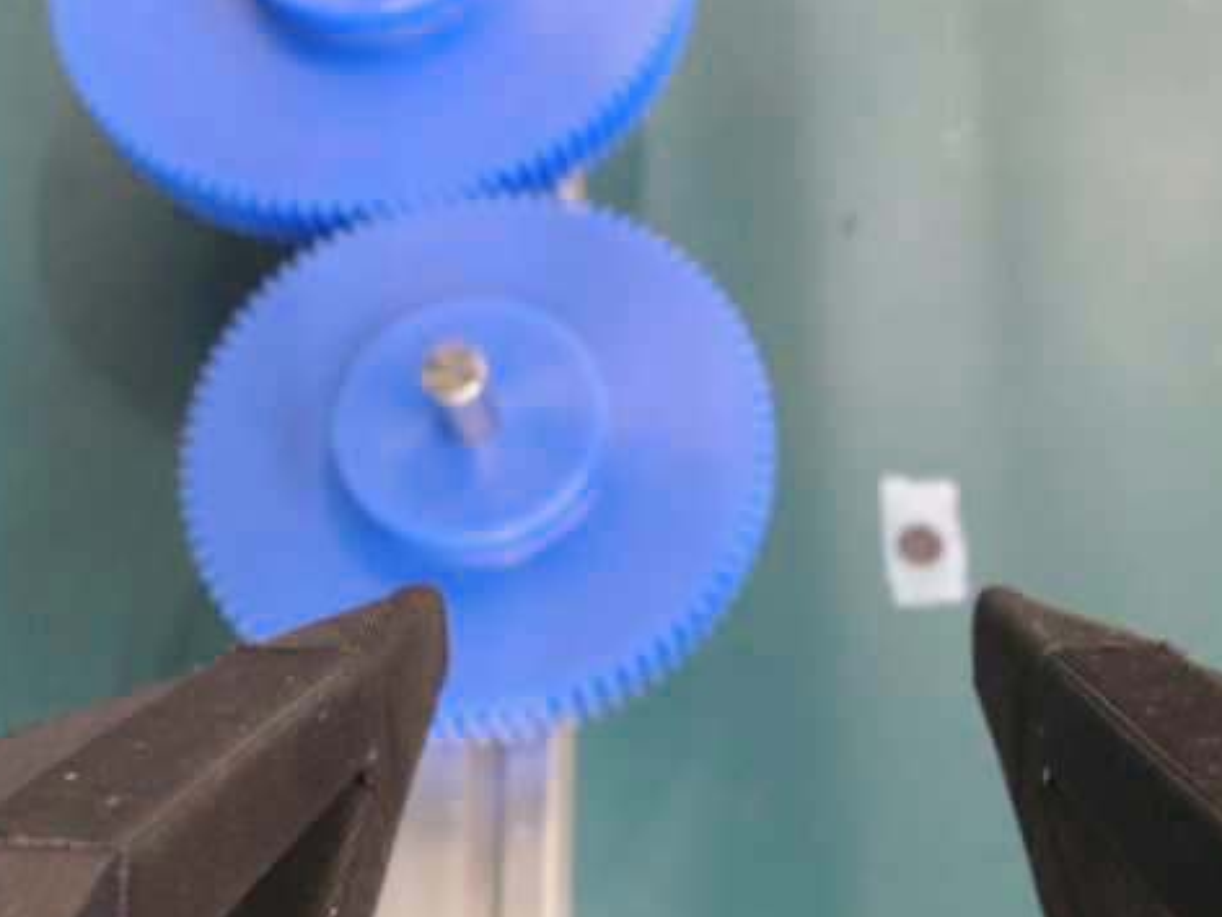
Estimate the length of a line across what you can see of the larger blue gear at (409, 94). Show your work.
Physical size: about 13.4 cm
Endpoints: (78, 94), (656, 94)
Size in pixels = 656 - 78 = 578 px
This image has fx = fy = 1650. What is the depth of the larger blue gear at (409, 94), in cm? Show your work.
Depth = focal length * physical size / size in pixels = 1650 * 13.4 / 578 = 38.3 cm
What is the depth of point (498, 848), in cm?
35.5
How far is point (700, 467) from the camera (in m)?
0.339
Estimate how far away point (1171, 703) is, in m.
0.124
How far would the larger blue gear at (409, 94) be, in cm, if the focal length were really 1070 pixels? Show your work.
Depth = focal length * physical size / size in pixels = 1070 * 13.4 / 578 = 24.8 cm
